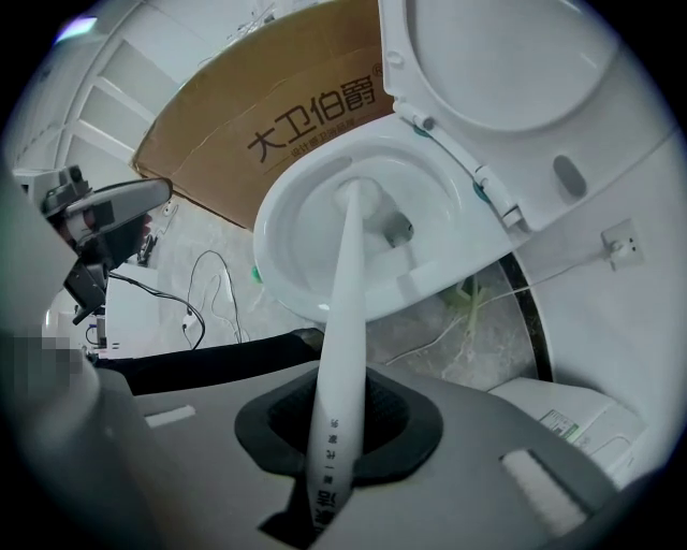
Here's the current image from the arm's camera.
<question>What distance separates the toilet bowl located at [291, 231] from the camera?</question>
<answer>approximately 13.5 inches</answer>
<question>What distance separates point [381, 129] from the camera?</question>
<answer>approximately 10.1 inches</answer>
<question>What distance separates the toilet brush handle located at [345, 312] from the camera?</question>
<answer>approximately 3.9 inches</answer>
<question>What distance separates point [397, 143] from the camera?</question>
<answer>approximately 10.0 inches</answer>
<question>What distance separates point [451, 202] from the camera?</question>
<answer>approximately 9.0 inches</answer>
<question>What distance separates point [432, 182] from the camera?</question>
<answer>approximately 10.5 inches</answer>
